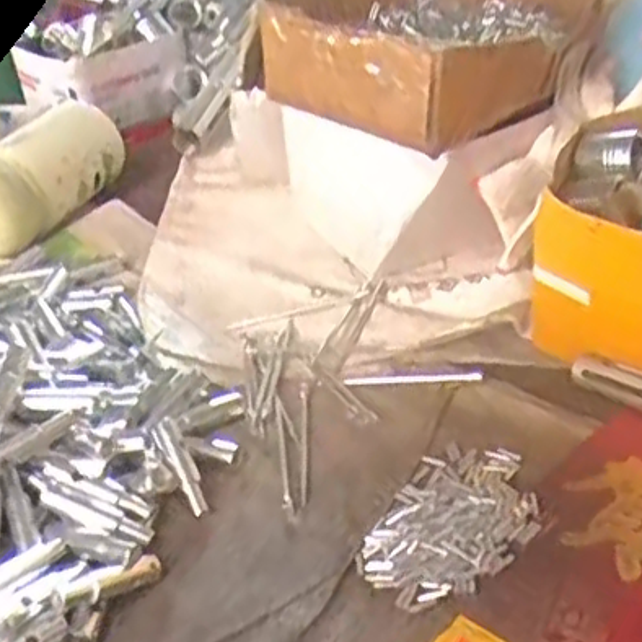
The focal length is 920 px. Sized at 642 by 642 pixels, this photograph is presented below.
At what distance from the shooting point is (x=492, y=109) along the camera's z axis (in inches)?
20.59

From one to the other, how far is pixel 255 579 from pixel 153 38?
57.7cm

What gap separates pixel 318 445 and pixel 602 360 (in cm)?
14.9

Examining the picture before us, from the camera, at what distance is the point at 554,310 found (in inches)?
18.85

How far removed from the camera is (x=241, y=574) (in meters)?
0.39

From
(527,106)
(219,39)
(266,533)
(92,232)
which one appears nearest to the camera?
(266,533)

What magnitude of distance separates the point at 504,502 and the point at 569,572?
45mm

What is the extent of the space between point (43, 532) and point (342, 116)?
291 mm

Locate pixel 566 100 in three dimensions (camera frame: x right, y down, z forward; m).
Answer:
(0.143, -0.128, 0.543)

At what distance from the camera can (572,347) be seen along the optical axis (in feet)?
1.57

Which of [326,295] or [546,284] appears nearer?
[546,284]

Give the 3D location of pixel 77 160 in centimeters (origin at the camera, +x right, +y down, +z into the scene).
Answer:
(-17.6, -11.6, 67.4)

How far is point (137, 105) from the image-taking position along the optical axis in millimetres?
797

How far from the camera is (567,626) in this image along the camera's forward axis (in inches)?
13.46

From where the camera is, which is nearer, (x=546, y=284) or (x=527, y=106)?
(x=546, y=284)

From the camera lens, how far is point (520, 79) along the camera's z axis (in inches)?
20.66

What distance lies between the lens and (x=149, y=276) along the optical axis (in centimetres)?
59.9

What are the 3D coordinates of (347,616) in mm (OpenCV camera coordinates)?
(11, 118, 363)

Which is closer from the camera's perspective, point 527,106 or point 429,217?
point 527,106

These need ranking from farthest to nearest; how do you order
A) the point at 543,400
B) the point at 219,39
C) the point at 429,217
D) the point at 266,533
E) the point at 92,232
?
the point at 219,39 > the point at 92,232 > the point at 429,217 > the point at 543,400 > the point at 266,533

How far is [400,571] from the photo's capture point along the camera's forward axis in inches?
14.77

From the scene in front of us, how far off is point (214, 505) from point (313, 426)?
7.2cm

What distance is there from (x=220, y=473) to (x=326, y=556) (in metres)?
0.08
